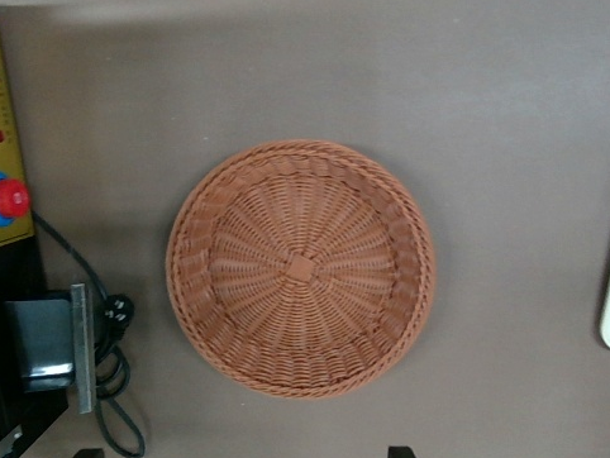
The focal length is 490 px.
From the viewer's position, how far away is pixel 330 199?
55.5 cm

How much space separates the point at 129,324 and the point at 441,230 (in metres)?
0.40

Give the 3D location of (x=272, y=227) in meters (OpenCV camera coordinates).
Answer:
(-0.037, -0.002, 0.565)

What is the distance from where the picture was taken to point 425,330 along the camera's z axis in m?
0.59

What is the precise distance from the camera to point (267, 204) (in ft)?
1.83

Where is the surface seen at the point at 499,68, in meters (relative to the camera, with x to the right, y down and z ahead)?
(0.211, -0.174, 0.538)

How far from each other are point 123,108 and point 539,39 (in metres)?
0.46

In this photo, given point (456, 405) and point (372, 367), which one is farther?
point (456, 405)

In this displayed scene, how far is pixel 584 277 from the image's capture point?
573 mm

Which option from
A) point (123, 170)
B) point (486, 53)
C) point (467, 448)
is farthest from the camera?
point (467, 448)

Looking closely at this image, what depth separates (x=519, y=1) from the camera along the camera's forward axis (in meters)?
0.53

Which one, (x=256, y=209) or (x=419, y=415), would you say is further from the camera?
(x=419, y=415)

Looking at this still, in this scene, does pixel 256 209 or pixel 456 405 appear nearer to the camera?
pixel 256 209

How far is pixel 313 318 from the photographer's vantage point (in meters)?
0.58

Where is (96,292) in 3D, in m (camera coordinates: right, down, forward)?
(-0.257, 0.079, 0.607)

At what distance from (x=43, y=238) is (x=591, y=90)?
65.4cm

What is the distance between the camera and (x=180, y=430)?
2.091 ft

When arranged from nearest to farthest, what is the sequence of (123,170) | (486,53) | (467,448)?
1. (486,53)
2. (123,170)
3. (467,448)

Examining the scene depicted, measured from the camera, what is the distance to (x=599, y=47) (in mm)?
529

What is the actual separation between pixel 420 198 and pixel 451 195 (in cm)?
3.5

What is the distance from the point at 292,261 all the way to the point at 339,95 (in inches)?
7.61

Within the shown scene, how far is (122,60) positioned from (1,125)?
0.479 ft

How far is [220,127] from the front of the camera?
565 mm
